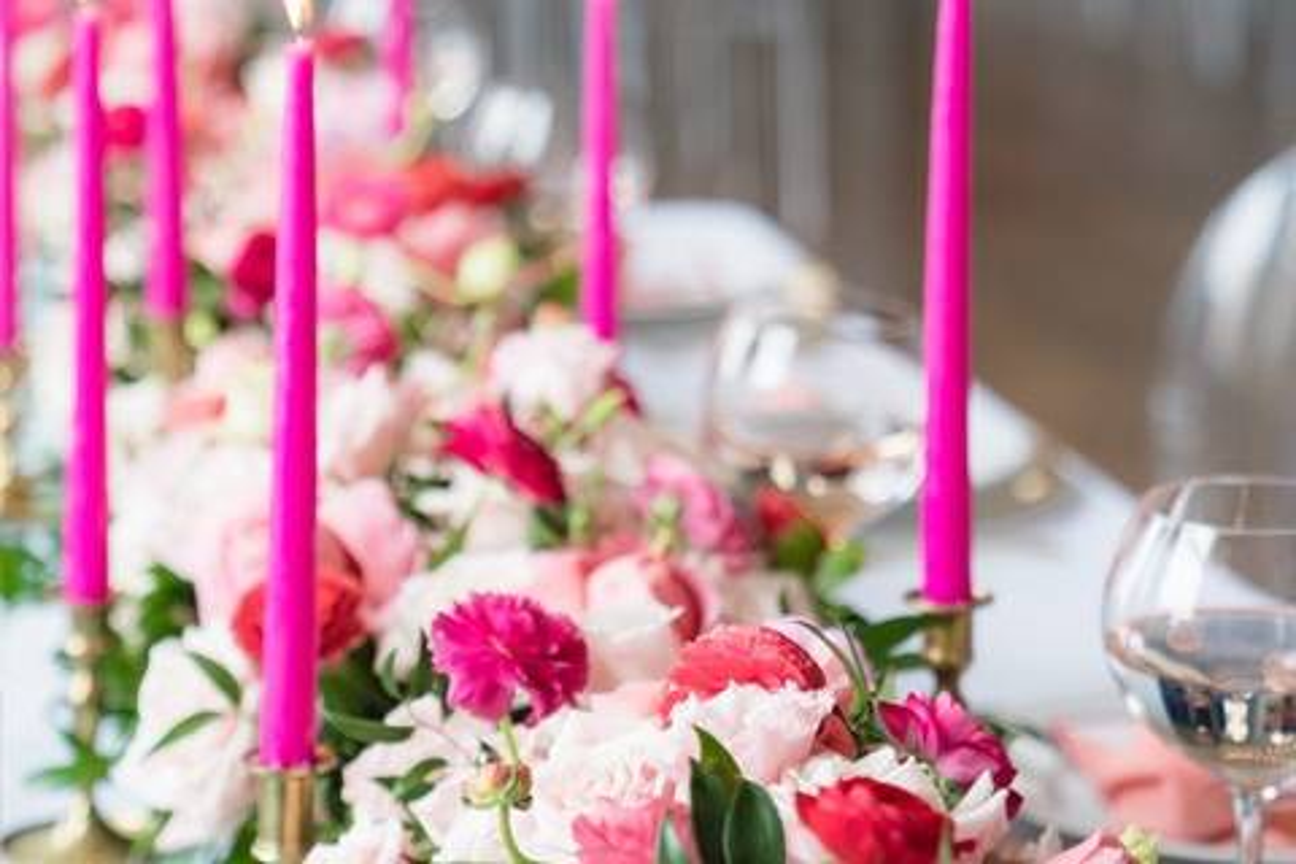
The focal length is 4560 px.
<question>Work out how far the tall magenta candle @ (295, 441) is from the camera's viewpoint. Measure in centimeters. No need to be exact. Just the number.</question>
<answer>152</answer>
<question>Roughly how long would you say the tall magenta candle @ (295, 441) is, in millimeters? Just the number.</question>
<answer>241</answer>
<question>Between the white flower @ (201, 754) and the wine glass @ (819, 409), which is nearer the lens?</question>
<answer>white flower</answer>
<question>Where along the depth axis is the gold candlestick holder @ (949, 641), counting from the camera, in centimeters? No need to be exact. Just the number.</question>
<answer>172</answer>
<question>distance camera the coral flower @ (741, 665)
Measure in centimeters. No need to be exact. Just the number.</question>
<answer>140</answer>
